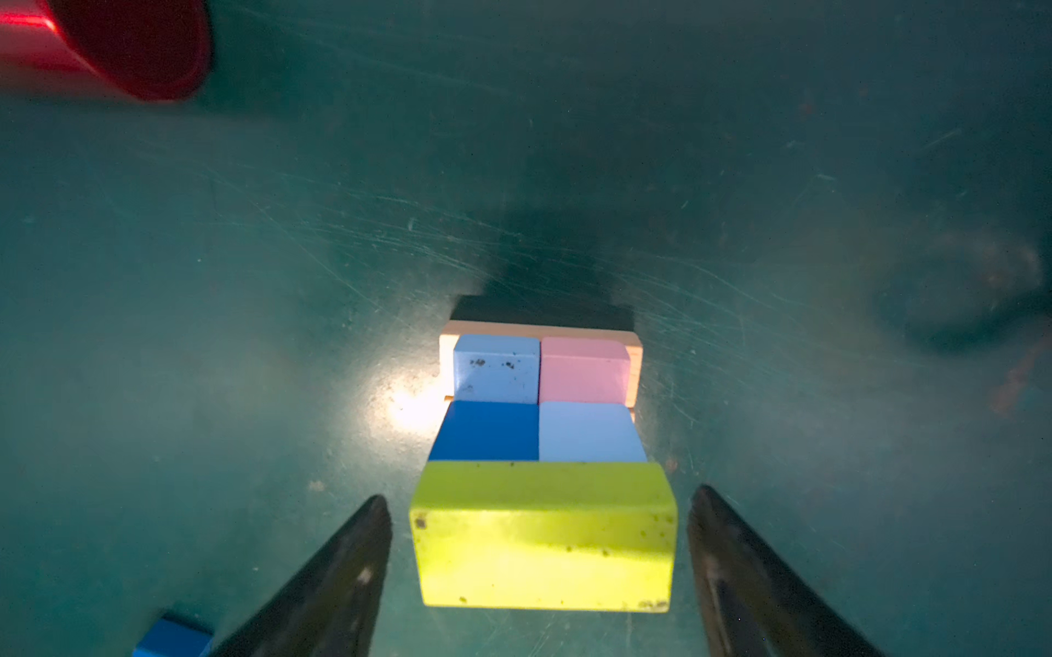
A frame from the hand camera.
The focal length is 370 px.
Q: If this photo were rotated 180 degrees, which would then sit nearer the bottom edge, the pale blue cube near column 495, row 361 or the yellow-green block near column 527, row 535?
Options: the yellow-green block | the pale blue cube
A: the pale blue cube
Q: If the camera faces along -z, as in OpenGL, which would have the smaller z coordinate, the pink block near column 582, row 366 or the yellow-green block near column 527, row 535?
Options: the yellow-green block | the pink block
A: the pink block
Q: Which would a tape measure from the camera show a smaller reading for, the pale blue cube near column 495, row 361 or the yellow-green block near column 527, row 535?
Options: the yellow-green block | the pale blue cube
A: the yellow-green block
